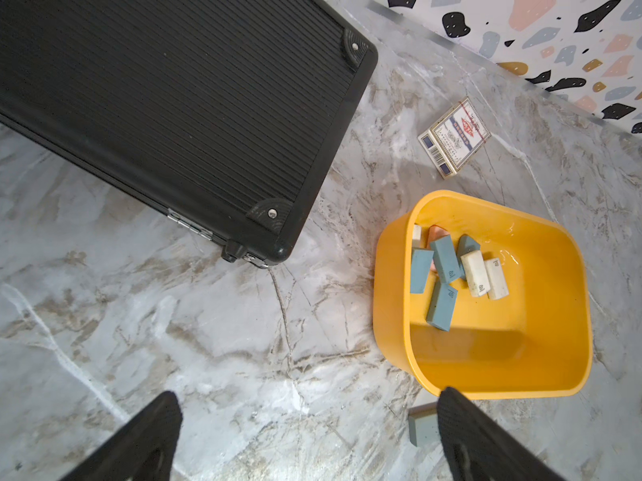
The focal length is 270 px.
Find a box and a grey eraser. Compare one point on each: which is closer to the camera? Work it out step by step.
Box: pixel (456, 136), depth ≈ 32.0 cm
Grey eraser: pixel (424, 425), depth ≈ 26.4 cm
Compare the depths: 26.4 < 32.0
Answer: grey eraser
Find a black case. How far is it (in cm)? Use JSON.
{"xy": [199, 101], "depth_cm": 18.0}
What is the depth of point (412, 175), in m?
0.31
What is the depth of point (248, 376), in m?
0.22
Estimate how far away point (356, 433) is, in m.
0.25
